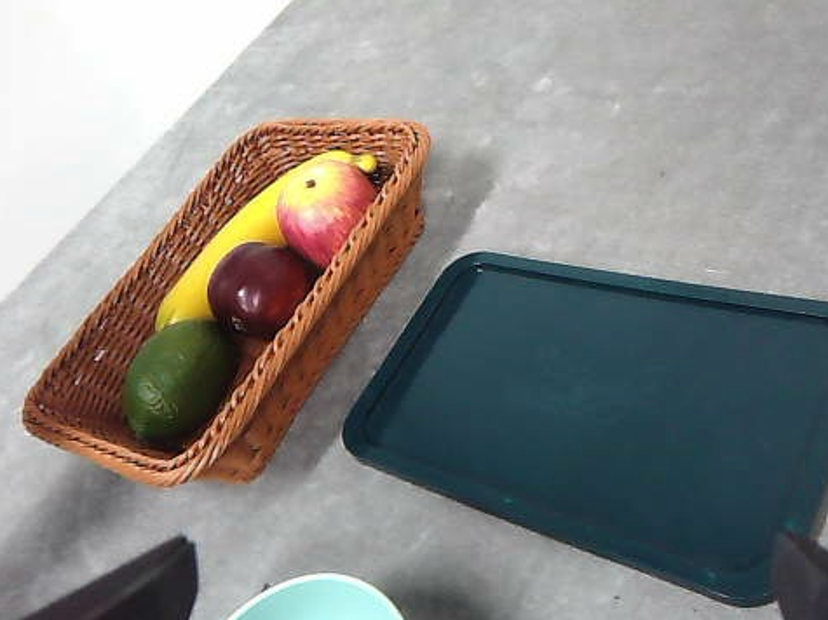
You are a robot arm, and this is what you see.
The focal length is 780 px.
- The avocado at (x=182, y=371) — how far ahead of the fingertips along the approach axis? I need it in cm.
- 35.3 cm.
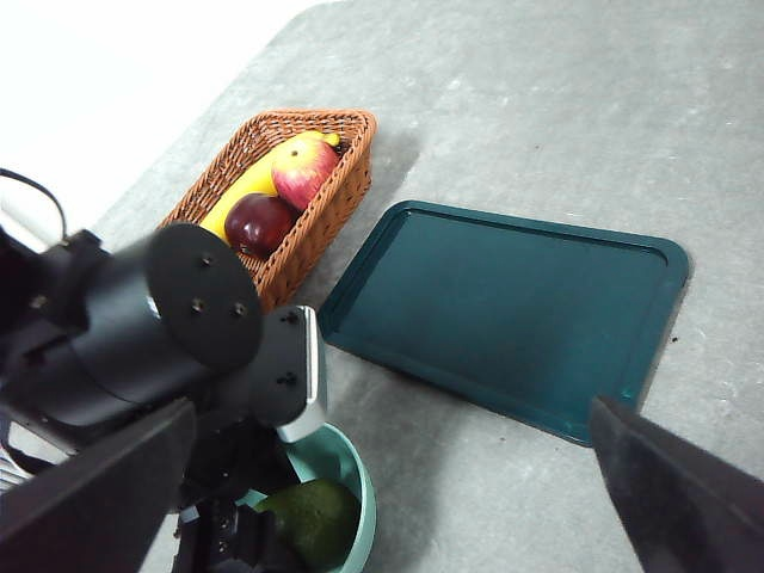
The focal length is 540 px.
- The basket at (x=277, y=277) — how far ahead of the fingertips along the approach axis? I need it in cm.
- 35.0 cm.
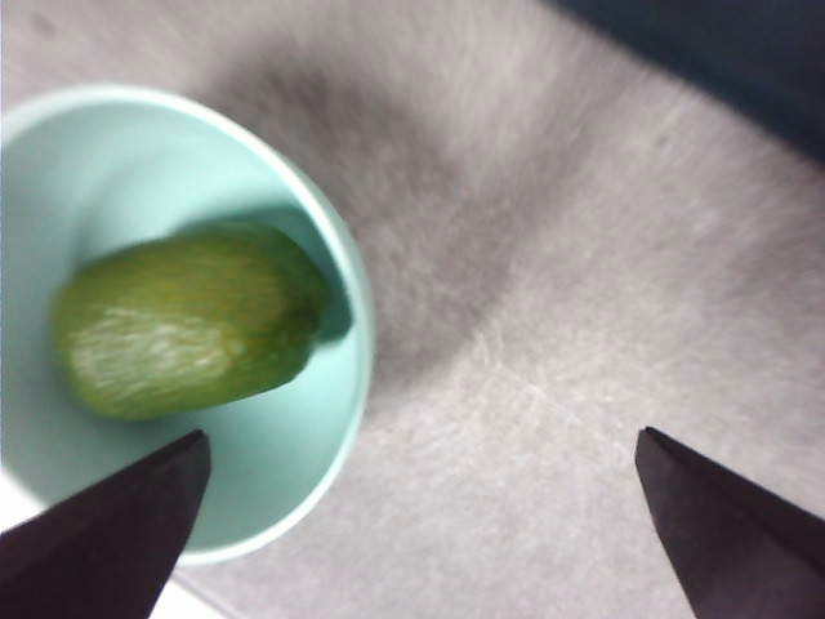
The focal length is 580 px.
- The teal bowl at (x=112, y=167) — how far ahead of the fingertips along the approach axis? I need it in cm.
- 6.7 cm.
